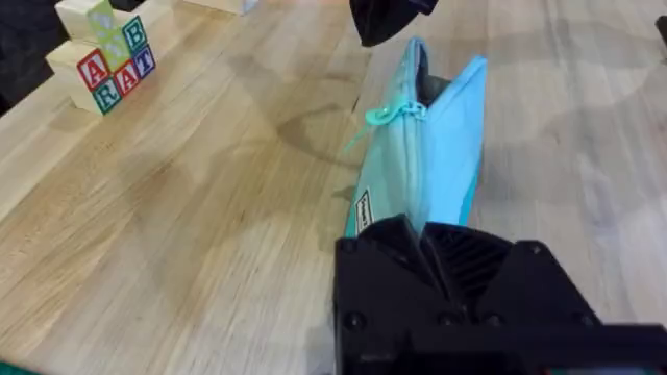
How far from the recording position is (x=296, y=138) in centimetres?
36.6

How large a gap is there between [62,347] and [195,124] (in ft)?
0.697

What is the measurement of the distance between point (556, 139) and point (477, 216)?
143 millimetres

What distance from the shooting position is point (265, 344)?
0.250 meters

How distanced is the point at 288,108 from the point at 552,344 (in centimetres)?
34.0

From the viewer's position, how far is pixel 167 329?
252 millimetres

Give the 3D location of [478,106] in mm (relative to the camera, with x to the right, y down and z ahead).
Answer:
(112, -64, 287)

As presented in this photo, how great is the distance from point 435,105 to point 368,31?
4.25 inches

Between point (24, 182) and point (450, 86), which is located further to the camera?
point (24, 182)

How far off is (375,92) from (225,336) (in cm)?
28.7

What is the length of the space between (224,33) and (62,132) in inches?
8.56

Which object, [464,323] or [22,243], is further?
[22,243]

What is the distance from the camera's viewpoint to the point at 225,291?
0.885ft

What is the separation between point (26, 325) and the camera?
24.8cm

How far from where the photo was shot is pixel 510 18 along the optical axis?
1.742ft

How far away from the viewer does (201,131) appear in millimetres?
365

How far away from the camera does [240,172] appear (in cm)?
33.6

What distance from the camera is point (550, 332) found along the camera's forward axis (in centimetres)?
9.0

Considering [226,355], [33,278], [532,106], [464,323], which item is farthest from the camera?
[532,106]

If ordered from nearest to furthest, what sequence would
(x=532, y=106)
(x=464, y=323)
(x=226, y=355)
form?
(x=464, y=323) < (x=226, y=355) < (x=532, y=106)

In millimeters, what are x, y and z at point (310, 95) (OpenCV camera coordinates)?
(-22, -103, 406)

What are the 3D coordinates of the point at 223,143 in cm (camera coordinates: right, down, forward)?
(-10.0, -4.6, 35.7)
